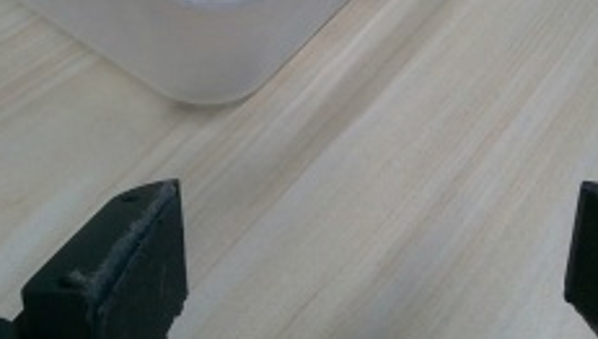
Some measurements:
Does the camera see pixel (482, 55) from a shorter distance than pixel (122, 177)? (yes/no) -> no
Checking: how far is pixel (529, 156) from my camera right now, in mm? Answer in a sentence. -> The depth of pixel (529, 156) is 177 millimetres.
which one is more distant pixel (348, 6) or pixel (190, 24)
Answer in a sentence. -> Seen from the camera, of pixel (348, 6) and pixel (190, 24) the further one is pixel (348, 6).
What is the distance between pixel (348, 6) and pixel (529, 156), measured point to point, in mm? Answer in a sentence. -> The vector from pixel (348, 6) to pixel (529, 156) has a length of 84 millimetres.
Pixel (547, 247) — depth, in mm? Answer in a sentence. -> Pixel (547, 247) lies at roughly 161 millimetres from the camera.
Estimate the distance between the camera and pixel (407, 164). (in mm) Answer in a sentence. -> Pixel (407, 164) is at a depth of 172 millimetres.
What's the straight distance from pixel (547, 247) over to pixel (190, 24), in mm? Answer in a sentence. -> Pixel (190, 24) lies at a distance from pixel (547, 247) of about 117 millimetres.
